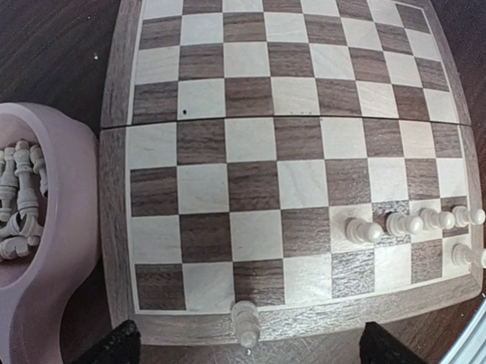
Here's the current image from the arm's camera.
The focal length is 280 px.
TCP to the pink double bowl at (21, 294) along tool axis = 3 centimeters
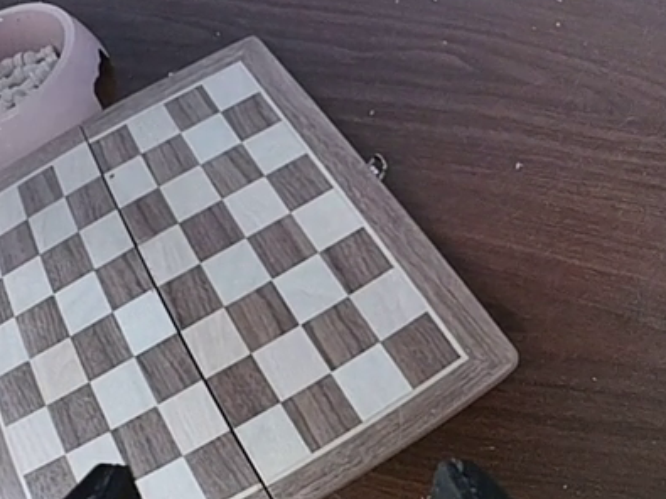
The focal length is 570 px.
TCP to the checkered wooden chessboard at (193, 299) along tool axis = 20 centimeters
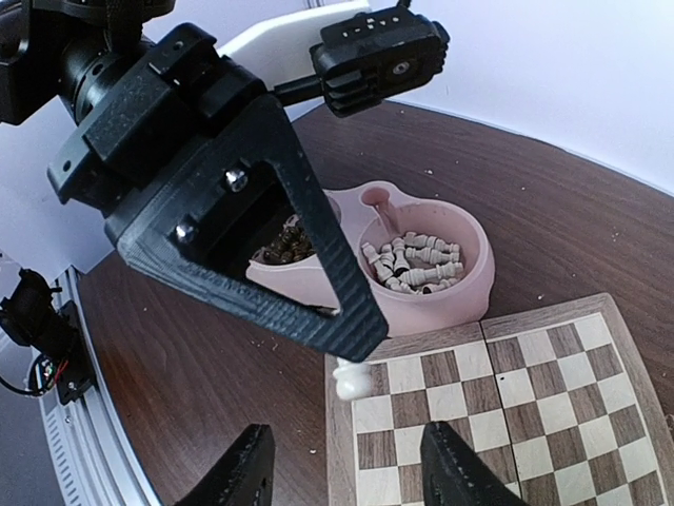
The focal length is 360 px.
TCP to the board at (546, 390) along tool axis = 12 centimeters
